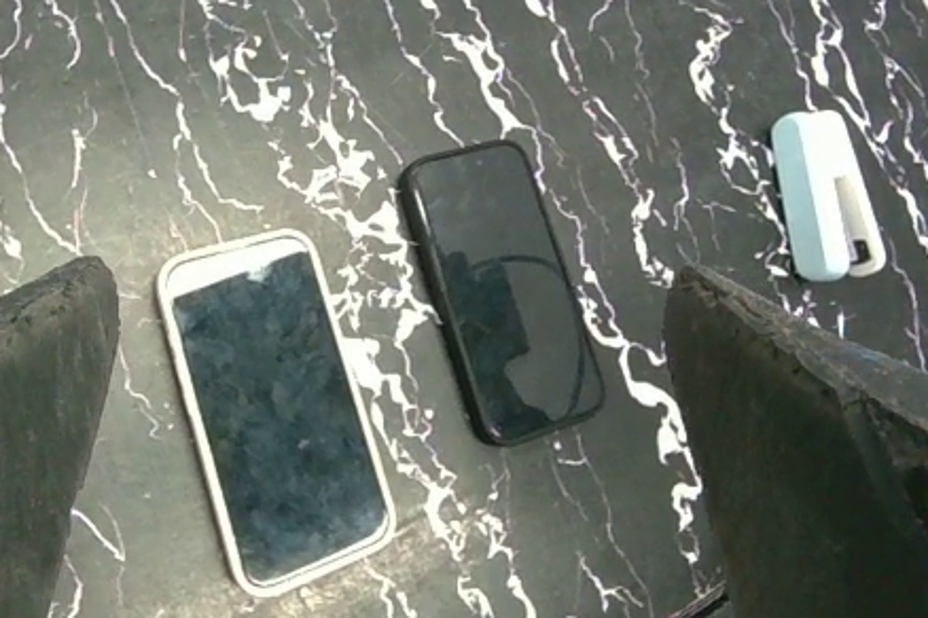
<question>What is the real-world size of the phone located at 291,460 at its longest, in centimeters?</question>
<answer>around 15.1 cm</answer>
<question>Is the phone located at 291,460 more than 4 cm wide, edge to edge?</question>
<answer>Yes</answer>
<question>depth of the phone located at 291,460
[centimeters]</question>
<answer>40.3 cm.</answer>
